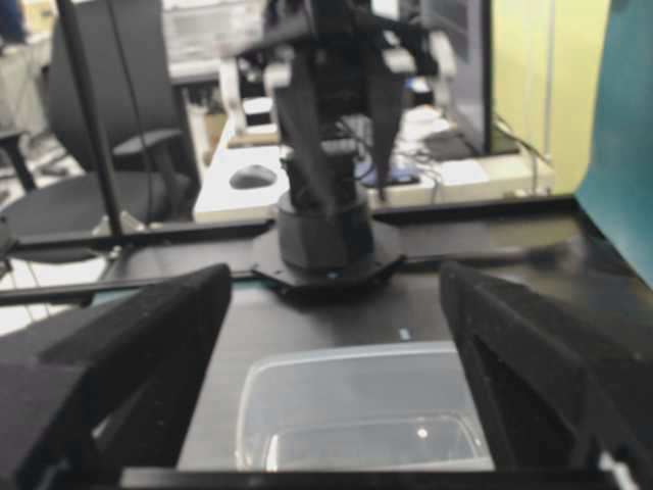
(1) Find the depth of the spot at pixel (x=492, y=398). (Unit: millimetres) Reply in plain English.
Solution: Measured from the camera, the spot at pixel (x=492, y=398) is 130 mm away.
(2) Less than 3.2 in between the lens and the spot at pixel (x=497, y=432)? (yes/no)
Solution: No.
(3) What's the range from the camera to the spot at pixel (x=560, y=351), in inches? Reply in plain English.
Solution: The estimated depth of the spot at pixel (x=560, y=351) from the camera is 3.9 in.
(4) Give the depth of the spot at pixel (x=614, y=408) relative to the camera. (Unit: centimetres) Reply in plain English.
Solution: The depth of the spot at pixel (x=614, y=408) is 8.3 cm.
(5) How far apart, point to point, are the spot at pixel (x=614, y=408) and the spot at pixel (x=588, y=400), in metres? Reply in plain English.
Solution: As the crow flies, the spot at pixel (x=614, y=408) to the spot at pixel (x=588, y=400) is 0.008 m.
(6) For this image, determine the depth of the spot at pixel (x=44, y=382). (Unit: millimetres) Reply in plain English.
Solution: Along the camera's viewing axis, the spot at pixel (x=44, y=382) is 83 mm out.
